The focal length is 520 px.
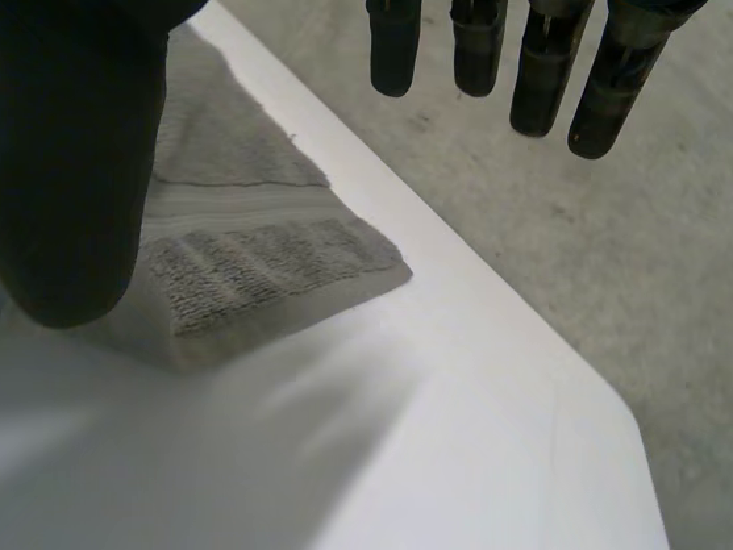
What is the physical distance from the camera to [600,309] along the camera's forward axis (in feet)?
2.069

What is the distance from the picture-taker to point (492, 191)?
650 millimetres

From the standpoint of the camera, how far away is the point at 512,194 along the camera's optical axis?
0.642 meters

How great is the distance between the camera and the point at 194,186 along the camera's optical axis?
0.302 metres

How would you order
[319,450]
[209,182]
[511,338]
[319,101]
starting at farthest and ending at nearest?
[319,101]
[511,338]
[209,182]
[319,450]

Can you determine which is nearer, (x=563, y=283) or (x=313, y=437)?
(x=313, y=437)

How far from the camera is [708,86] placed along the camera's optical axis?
546 millimetres

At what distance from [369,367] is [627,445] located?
351 mm

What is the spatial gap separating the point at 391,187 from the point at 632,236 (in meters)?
0.290

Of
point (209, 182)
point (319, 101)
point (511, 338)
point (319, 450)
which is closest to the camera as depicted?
point (319, 450)

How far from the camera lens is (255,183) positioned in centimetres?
35.3

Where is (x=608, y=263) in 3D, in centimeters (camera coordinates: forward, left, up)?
(61.7, -29.2, 1.3)

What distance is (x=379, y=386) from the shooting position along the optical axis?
11.09 inches

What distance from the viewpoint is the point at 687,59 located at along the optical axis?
54.8 cm

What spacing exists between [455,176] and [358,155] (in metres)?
0.132

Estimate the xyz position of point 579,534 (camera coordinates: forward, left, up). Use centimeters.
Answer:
(30.4, -12.7, -15.4)

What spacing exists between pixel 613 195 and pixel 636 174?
33 millimetres

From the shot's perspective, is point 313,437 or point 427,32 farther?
point 427,32

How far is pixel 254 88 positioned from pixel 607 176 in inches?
16.14

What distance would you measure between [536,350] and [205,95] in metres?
0.387

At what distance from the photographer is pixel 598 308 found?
63.1 cm

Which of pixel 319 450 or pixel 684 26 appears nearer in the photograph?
pixel 319 450

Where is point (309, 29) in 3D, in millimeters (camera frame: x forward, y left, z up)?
(695, 76, 331)
